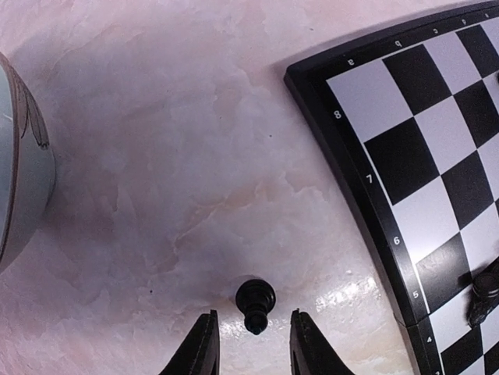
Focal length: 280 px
What is the depth gap between the gripper fingertips and the board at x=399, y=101, along the approach direction only in inches? Just the number.
2.3

In the end effector's frame, what is the left/right and up/down move toward the board in inches? Just the number. Positive means right and down.
[2.8, -2.9]

